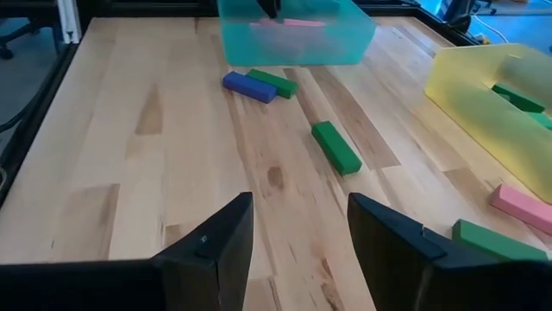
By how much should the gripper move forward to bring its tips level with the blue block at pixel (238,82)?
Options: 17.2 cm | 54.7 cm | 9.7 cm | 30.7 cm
30.7 cm
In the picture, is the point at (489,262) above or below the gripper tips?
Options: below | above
below
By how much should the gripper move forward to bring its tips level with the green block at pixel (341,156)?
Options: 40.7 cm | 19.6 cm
19.6 cm
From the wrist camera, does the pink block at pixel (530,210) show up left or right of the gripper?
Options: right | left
right
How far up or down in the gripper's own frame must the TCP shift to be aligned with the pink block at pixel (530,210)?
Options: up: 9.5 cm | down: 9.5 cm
down: 9.5 cm
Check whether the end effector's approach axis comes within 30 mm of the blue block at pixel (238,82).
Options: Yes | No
No
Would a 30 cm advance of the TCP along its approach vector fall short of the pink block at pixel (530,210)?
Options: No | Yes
No
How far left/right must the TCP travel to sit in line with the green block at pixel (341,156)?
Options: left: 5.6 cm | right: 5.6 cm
right: 5.6 cm
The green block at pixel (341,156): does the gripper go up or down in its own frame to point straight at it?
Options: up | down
down
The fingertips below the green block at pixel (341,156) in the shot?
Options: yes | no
yes
